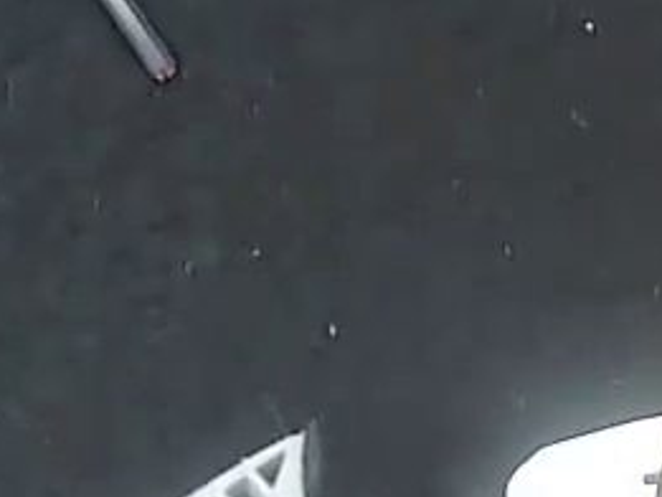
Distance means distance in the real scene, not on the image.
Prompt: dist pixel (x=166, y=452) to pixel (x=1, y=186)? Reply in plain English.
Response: Straight-line distance, pixel (x=166, y=452) to pixel (x=1, y=186): 0.052 m.

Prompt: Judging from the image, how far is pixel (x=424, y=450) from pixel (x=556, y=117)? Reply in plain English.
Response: The distance separating pixel (x=424, y=450) and pixel (x=556, y=117) is roughly 0.067 m.

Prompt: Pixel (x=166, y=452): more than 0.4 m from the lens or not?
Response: No.

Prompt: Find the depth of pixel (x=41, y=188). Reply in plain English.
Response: Looking through the camera, pixel (x=41, y=188) is about 0.191 m away.

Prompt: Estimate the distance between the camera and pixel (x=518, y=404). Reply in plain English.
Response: The camera sees pixel (x=518, y=404) at a depth of 0.181 m.

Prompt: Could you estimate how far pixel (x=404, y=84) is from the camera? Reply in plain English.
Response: The camera is separated from pixel (x=404, y=84) by 0.206 m.

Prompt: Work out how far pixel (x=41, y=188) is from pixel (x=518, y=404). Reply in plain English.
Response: The direct distance between pixel (x=41, y=188) and pixel (x=518, y=404) works out to 0.084 m.

